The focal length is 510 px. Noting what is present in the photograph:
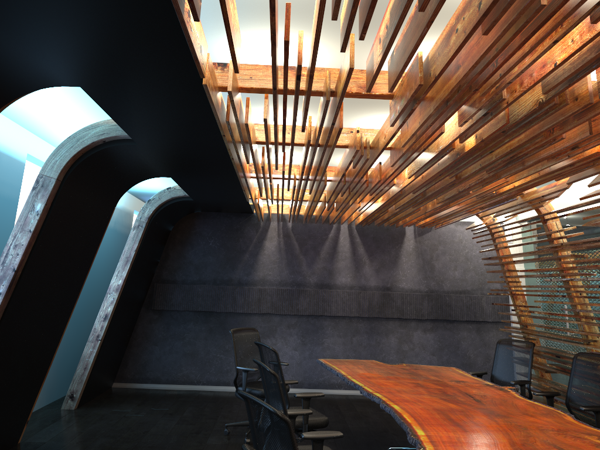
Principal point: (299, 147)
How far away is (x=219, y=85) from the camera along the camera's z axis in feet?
11.7

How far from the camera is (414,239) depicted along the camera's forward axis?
964 cm

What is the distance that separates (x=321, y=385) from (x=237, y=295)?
6.98ft

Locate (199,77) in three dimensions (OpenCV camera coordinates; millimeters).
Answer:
(-638, -450, 3265)

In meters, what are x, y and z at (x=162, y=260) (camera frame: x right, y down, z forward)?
(-2.51, 2.05, 9.36)

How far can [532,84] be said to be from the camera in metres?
2.88

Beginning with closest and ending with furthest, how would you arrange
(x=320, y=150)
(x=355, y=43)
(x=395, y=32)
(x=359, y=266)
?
(x=395, y=32), (x=355, y=43), (x=320, y=150), (x=359, y=266)

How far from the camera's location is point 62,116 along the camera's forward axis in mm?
5906

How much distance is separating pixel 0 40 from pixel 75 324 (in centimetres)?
678

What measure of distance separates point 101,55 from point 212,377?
24.3 feet

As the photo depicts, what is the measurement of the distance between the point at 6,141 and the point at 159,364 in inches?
193

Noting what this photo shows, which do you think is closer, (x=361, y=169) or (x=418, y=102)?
(x=418, y=102)

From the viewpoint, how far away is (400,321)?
9243mm

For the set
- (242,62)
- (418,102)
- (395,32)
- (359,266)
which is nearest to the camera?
(395,32)

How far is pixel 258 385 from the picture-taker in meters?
6.38

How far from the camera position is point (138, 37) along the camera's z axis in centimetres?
278

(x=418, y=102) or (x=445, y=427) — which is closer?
(x=418, y=102)

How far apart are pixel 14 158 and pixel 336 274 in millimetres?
5648

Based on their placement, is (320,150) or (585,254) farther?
(585,254)

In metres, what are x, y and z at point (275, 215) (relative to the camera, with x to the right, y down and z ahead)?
(-0.47, 1.28, 9.65)

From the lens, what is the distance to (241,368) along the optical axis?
20.3 ft

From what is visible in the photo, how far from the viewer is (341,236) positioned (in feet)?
31.5

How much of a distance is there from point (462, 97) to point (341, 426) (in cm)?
544
